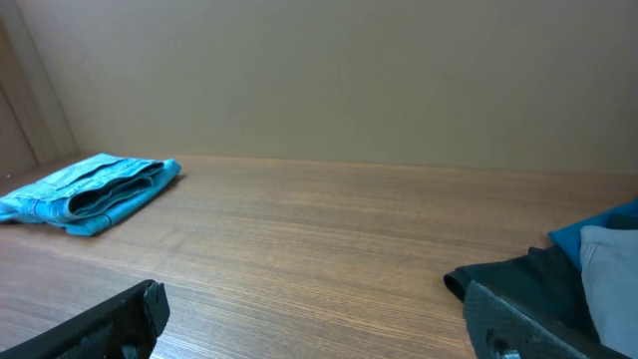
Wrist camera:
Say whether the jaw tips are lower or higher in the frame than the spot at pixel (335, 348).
higher
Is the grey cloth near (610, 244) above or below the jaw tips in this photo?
above
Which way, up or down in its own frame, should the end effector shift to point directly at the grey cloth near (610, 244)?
down
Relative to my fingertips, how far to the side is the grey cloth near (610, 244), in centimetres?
right 30.0
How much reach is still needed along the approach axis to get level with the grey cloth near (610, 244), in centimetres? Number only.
20.1
